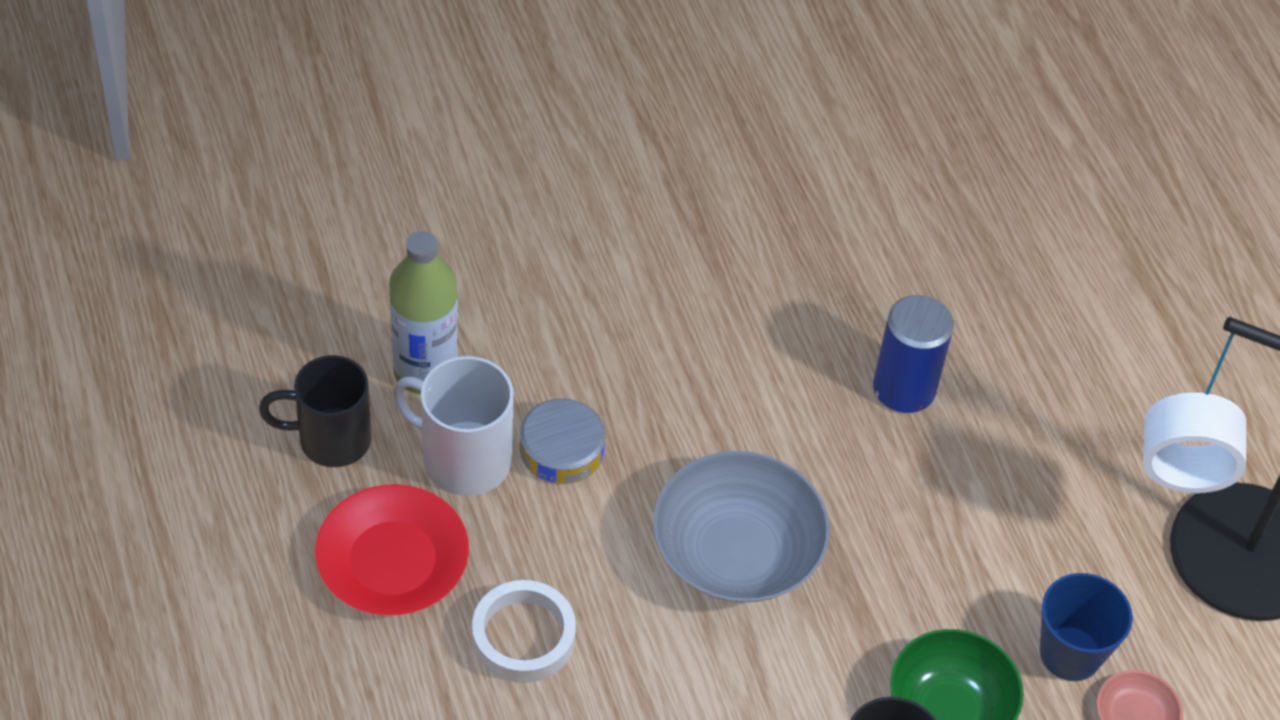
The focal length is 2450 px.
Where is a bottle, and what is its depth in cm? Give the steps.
Location: (422, 310)
Edges: (390, 307), (456, 304)
Apparent size = √((456 - 390)² + (307 - 304)²) = 66 px
True size ≈ 6.4 cm
Depth = focal length × true size / apparent size = 2450 × 6.4 / 66 = 237.6 cm
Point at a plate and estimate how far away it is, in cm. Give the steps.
Location: (392, 549)
Edges: (315, 550), (468, 550)
Apparent size = 468 - 315 = 153 px
True size ≈ 14.7 cm
Depth = focal length × true size / apparent size = 2450 × 14.7 / 153 = 235.4 cm
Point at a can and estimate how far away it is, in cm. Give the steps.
Location: (913, 353)
Edges: (881, 346), (944, 362)
Apparent size = √((944 - 881)² + (362 - 346)²) = 65 px
True size ≈ 6.4 cm
Depth = focal length × true size / apparent size = 2450 × 6.4 / 65 = 241.2 cm
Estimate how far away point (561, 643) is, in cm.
230.7
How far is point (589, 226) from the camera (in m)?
2.633
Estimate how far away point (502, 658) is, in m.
2.294
